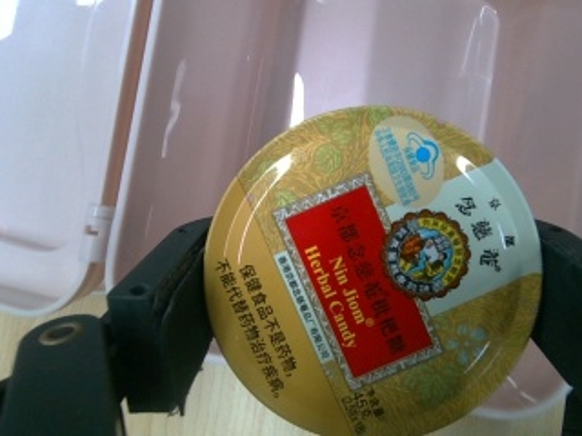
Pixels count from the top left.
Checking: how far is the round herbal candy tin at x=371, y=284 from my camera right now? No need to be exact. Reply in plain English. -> 3 inches, roughly.
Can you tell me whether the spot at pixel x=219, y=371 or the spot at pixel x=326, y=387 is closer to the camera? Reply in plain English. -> It looks like the spot at pixel x=326, y=387 is nearer.
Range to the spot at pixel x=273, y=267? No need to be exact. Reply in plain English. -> About 3 inches.
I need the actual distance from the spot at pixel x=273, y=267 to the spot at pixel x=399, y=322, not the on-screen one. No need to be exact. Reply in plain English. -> Just about 1 inch.
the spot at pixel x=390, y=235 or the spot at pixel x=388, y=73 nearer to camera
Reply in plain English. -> The spot at pixel x=390, y=235, it seems.
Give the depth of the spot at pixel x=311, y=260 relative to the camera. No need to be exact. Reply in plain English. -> That's 3 inches.
